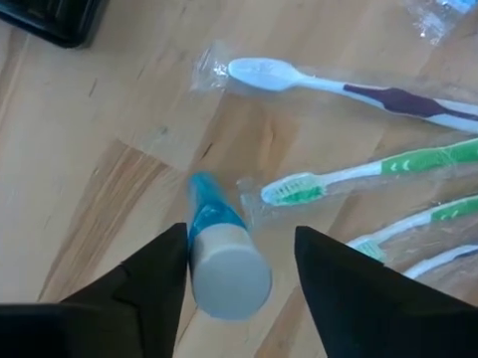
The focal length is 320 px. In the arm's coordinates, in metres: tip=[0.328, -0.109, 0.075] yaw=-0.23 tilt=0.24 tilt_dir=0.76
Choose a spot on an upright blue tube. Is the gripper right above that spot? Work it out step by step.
Upright blue tube: at (220, 256)
Going straight down, the gripper lands at: (242, 239)
Gap right in the picture ≈ -0.011 m
Gap up in the picture ≈ 0.002 m
Picture right, in the arm's axes = (cos(yaw), sin(yaw)) = (cos(-0.23), sin(-0.23)) = (0.974, -0.228)
Picture up, in the arm's axes = (-sin(yaw), cos(yaw)) = (0.228, 0.974)
Move = gap right × picture right + gap up × picture up = -0.011 × (0.974, -0.228) + 0.002 × (0.228, 0.974) = (-0.010, 0.004) m
New position = tip + move = (0.328, -0.109) + (-0.010, 0.004) = (0.318, -0.105) m
Length of the move = √((-0.010)² + 0.004²) = 0.011 m
Lined up (within 0.02 m)? 0.011 < 0.02, so yes
